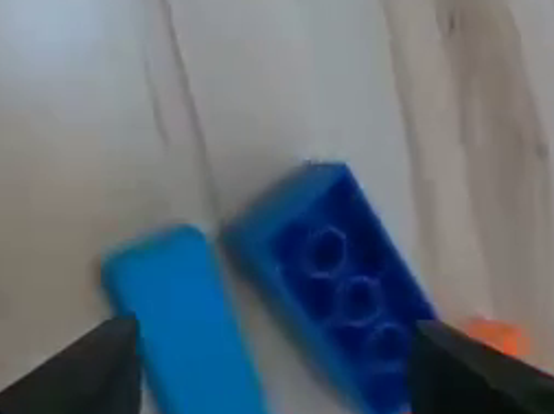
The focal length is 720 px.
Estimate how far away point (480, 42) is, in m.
0.21
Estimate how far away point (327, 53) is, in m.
0.19
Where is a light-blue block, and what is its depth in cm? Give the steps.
Position in the image: (195, 401)
Edges: (154, 395), (251, 353)
Span in the image = √((251 − 154)² + (395 − 353)²) = 106 px
Actual span ≈ 2.6 cm
Depth = focal length × actual span ÷ span in the image = 720 × 2.6 ÷ 106 = 17.7 cm
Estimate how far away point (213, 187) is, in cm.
18.4
